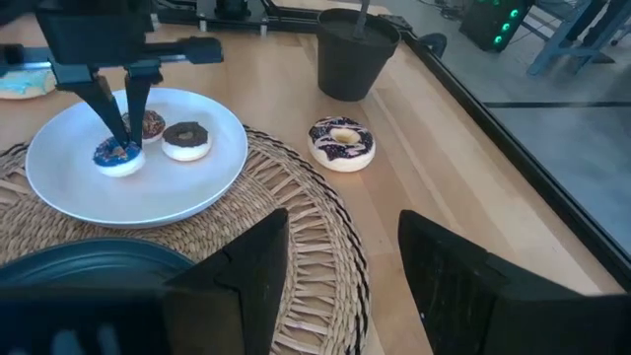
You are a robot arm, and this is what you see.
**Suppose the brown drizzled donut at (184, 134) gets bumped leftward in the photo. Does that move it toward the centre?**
No

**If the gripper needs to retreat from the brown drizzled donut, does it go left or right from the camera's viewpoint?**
Right

